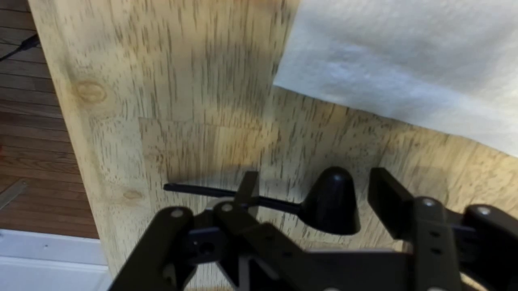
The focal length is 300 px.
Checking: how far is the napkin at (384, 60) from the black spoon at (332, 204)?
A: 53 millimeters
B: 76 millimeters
B
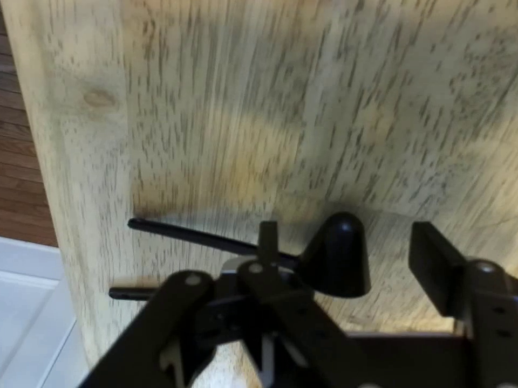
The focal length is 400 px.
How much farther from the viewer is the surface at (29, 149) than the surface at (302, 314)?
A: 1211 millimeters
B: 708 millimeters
A
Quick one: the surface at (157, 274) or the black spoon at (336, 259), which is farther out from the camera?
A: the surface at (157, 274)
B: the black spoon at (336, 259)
A
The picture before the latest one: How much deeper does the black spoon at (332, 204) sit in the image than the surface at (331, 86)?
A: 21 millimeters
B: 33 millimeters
A
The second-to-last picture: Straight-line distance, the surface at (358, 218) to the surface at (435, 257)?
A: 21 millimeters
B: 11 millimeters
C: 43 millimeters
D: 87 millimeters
D
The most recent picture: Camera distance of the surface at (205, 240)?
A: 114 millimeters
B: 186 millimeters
B
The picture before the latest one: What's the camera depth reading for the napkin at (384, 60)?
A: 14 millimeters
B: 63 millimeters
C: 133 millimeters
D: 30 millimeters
C
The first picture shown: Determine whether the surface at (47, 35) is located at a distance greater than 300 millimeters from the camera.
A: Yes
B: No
B
